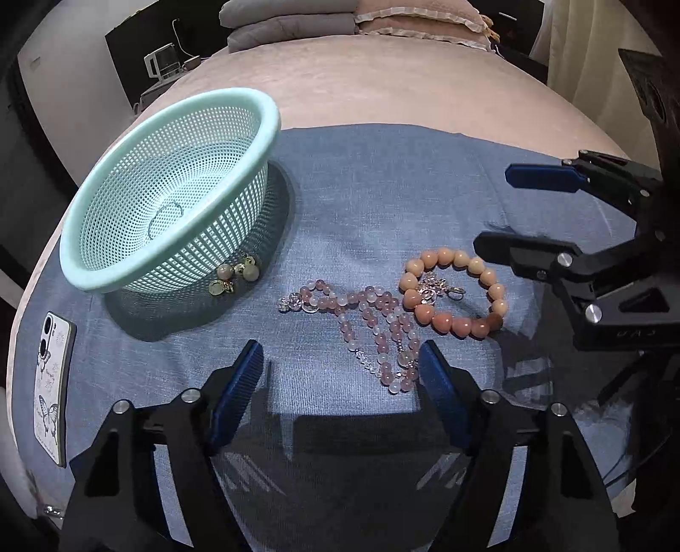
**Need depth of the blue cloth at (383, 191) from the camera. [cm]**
The depth of the blue cloth at (383, 191) is 20.6cm.

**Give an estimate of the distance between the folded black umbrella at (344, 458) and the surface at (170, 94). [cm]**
This photo doesn't show any folded black umbrella.

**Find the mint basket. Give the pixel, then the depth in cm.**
(128, 238), 19.3cm

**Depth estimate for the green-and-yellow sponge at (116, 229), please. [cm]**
This image doesn't seem to have a green-and-yellow sponge in it.

